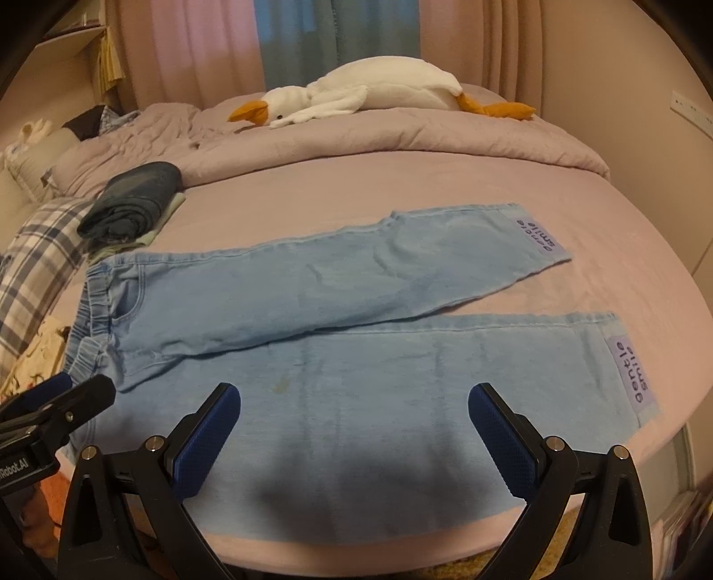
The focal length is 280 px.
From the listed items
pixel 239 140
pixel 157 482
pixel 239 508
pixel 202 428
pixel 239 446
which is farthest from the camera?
pixel 239 140

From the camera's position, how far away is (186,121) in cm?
76.6

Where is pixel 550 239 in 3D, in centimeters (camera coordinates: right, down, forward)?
(26.4, -8.9, 29.9)

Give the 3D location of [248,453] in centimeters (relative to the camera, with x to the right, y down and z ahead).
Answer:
(-7.9, 10.9, 17.1)

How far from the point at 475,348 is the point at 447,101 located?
699 mm

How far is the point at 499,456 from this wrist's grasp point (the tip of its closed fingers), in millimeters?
74

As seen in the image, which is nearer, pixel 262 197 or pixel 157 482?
pixel 157 482

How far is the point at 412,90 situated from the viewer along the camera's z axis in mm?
538

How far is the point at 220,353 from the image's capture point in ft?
0.745

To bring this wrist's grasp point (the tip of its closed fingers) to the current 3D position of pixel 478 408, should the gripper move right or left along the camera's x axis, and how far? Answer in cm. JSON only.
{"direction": "right", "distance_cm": 4.7}

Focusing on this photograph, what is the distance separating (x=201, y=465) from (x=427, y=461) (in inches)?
5.66

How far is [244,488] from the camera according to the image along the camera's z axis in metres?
0.152

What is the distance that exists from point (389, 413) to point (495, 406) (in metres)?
0.111

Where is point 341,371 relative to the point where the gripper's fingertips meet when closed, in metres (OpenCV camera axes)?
(-0.013, 0.015, 0.080)

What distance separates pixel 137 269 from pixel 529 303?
1.479 feet

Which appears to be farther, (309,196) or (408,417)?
(309,196)

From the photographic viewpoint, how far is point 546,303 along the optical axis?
23.8cm

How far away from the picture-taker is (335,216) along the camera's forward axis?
0.366 m

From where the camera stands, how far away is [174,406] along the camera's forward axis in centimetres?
19.4

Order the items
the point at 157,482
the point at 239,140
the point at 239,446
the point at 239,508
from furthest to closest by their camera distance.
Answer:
1. the point at 239,140
2. the point at 239,446
3. the point at 239,508
4. the point at 157,482

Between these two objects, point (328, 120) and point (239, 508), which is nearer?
point (239, 508)

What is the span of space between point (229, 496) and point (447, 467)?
15.6cm

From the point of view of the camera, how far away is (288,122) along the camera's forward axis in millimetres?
546

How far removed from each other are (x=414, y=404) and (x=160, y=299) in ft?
0.992

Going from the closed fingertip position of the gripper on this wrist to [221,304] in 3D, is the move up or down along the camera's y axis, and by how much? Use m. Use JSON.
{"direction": "up", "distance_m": 0.037}

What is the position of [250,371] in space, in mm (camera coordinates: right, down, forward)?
(-89, 55, 215)

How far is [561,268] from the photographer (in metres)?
0.268
